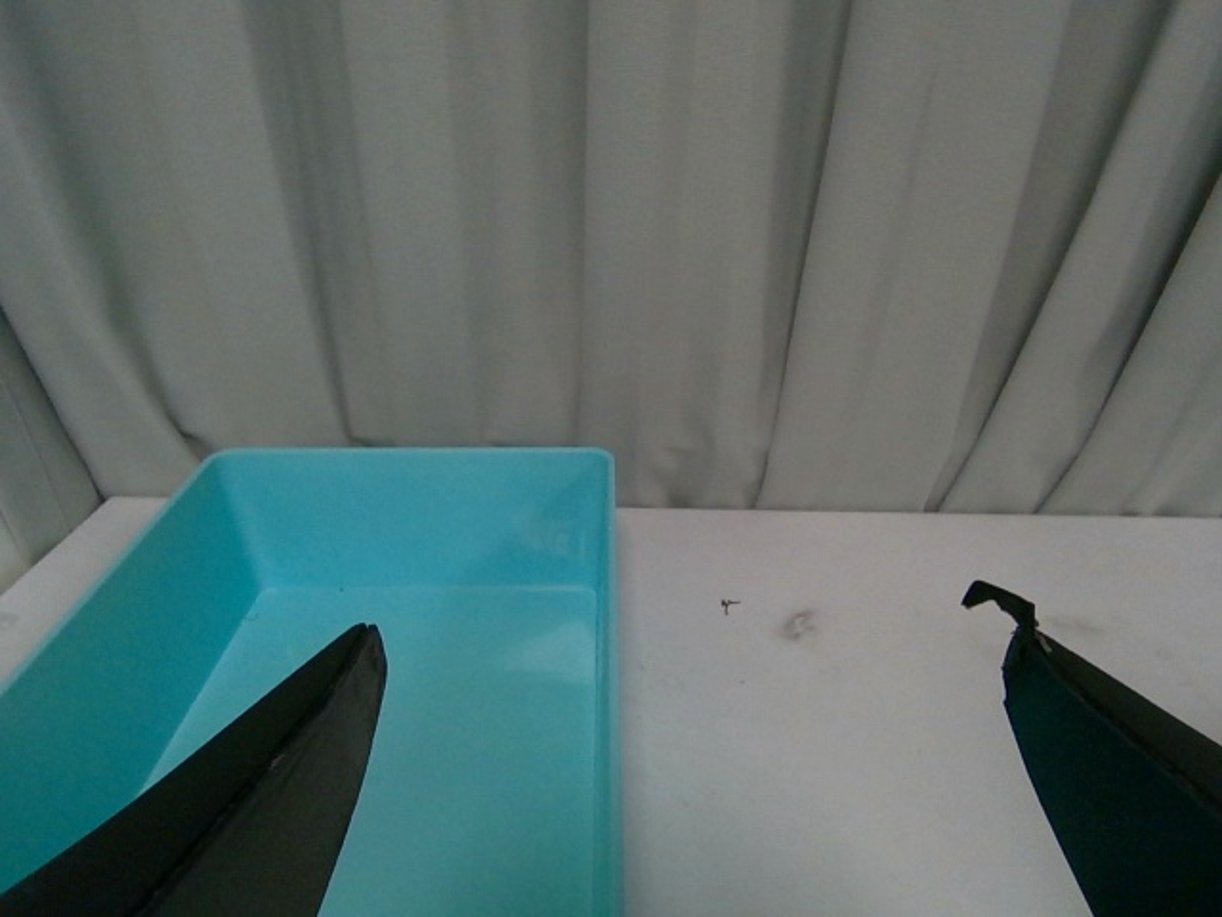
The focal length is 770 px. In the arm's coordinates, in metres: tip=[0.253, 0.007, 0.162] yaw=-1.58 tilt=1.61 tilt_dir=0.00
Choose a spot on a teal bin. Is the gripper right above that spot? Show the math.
Teal bin: at (478, 553)
Spot straight below the gripper: below the picture
Gap right in the picture: about -0.089 m
Gap up in the picture: about 0.327 m
Picture right, in the arm's axes = (cos(yaw), sin(yaw)) = (cos(-1.58), sin(-1.58)) = (-0.009, -1.000)
Picture up, in the arm's axes = (-sin(yaw), cos(yaw)) = (1.000, -0.009)
Move = gap right * picture right + gap up * picture up = -0.089 * (-0.009, -1.000) + 0.327 * (1.000, -0.009) = (0.328, 0.086) m
Goal = tip + move = (0.253, 0.007) + (0.328, 0.086) = (0.581, 0.093) m
Distance to move = sqrt(0.328^2 + 0.086^2) = 0.339 m
Lined up (within 0.02 m)? 0.339 >= 0.02, so no
